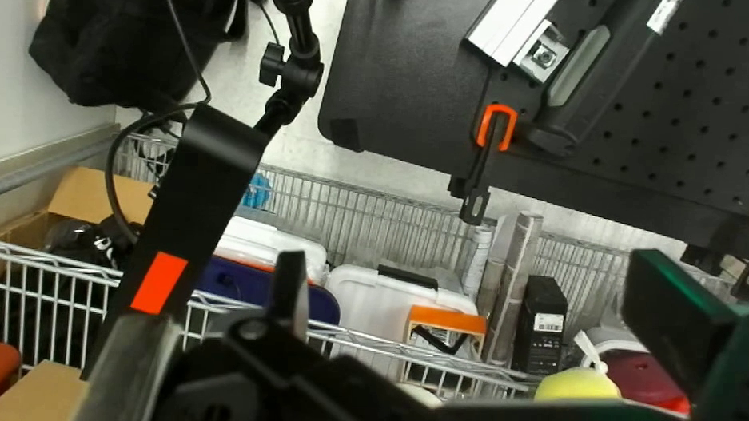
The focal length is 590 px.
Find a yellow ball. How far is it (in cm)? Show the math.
Pixel: (575, 383)
Endpoints: (539, 384), (613, 382)
Span in the image = √((613 − 539)² + (384 − 382)²) = 74 px
Physical span ≈ 7.3 cm
Depth = focal length × physical span / span in the image = 590 × 7.3 / 74 = 58.2 cm
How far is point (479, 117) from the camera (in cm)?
53.4
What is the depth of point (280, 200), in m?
1.36
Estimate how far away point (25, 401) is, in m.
0.66
